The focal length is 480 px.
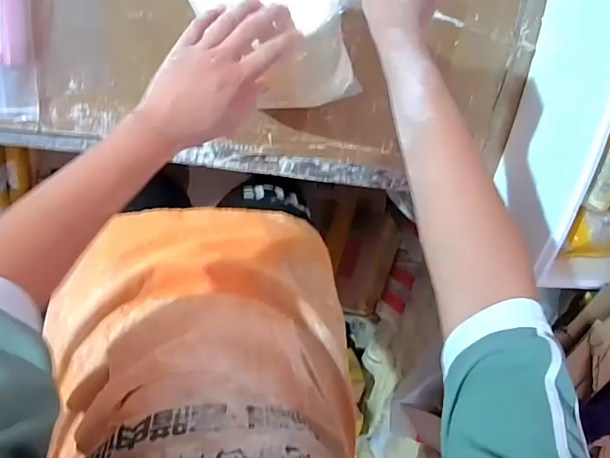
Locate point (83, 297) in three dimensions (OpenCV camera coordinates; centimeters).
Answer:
(-24.5, 8.0, 48.7)

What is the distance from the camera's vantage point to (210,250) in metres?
0.55

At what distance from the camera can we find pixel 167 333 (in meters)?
0.45

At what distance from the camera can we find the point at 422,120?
0.38 metres

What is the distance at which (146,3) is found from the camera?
0.53m

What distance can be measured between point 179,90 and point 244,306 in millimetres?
246

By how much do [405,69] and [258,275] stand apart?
289 millimetres

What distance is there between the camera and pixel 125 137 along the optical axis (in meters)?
0.37

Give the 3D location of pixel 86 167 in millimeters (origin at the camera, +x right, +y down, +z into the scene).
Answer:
(-173, -49, 348)

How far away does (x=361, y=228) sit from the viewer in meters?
1.07

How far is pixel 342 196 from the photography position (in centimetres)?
107.7

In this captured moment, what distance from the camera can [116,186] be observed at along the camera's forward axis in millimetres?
369

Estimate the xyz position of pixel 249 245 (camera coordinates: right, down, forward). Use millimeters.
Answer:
(-67, 20, 578)

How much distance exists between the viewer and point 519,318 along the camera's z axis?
0.34 metres
